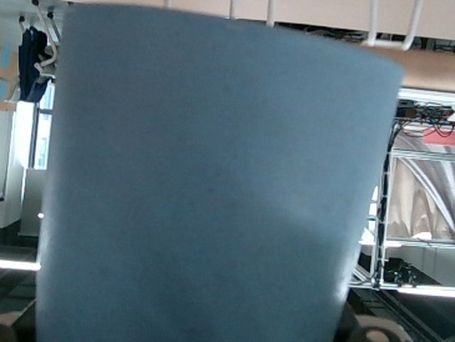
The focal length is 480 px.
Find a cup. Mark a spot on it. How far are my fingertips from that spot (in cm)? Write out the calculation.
Where the fingertips would meet: at (195, 299), depth ≈ 16.4 cm
Cup: at (210, 210), depth ≈ 9.3 cm
Ahead = object depth - fingertip depth = 9.3 - 16.4 = -7.1 cm
Right of the fingertips ≈ 0.7 cm
Down from the fingertips ≈ -4.4 cm
Straight-line distance = √(ahead² + right² + down²) = √((-7.1)² + 0.7² + (-4.4)²) = 8.4 cm
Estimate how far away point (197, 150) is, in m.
0.09
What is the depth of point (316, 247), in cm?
10.1
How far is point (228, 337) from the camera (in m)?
0.10
